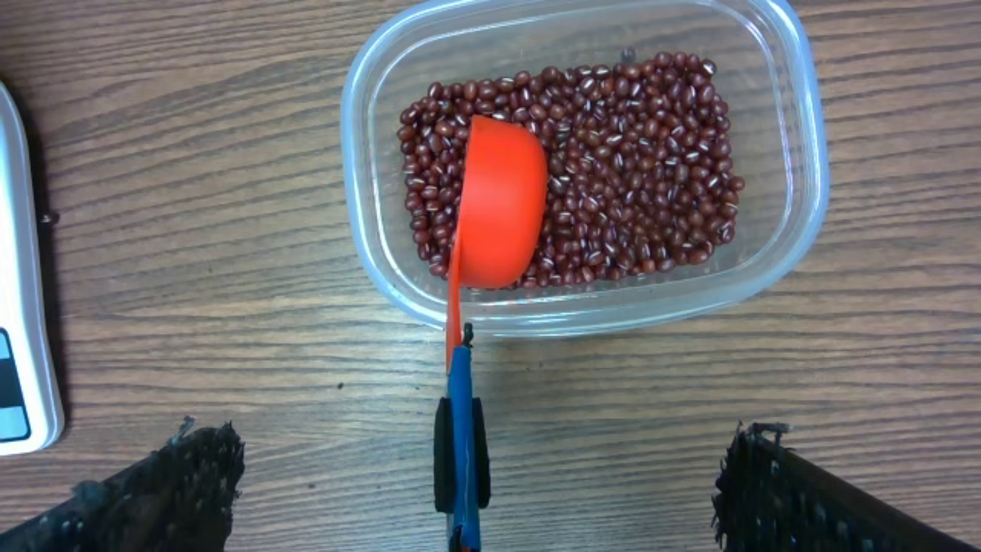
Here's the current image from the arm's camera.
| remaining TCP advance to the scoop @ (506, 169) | 9.1 centimetres |
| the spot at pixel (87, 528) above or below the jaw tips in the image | below |
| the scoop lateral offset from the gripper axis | right: 0.6 centimetres |
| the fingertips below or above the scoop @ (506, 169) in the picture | below |
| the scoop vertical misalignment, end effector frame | up: 3.4 centimetres |
